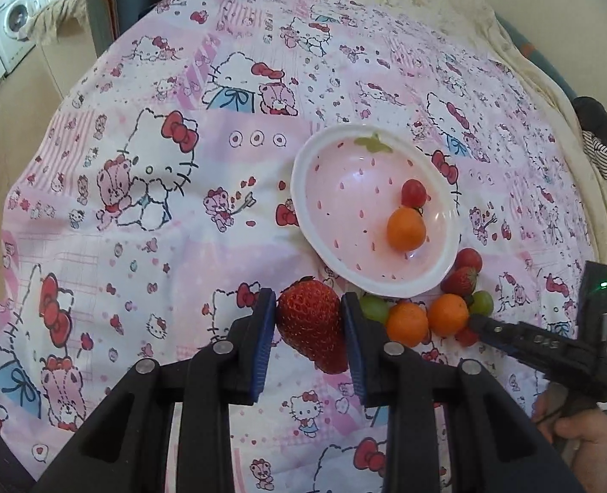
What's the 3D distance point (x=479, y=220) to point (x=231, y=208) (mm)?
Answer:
316 mm.
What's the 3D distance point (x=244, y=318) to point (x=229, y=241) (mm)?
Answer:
123 mm.
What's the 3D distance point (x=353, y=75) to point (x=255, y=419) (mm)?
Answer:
440 mm.
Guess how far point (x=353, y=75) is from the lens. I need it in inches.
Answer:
13.1 in.
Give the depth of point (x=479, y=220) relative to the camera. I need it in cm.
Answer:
30.2 cm.
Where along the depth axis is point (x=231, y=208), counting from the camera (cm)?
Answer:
23.2 cm.
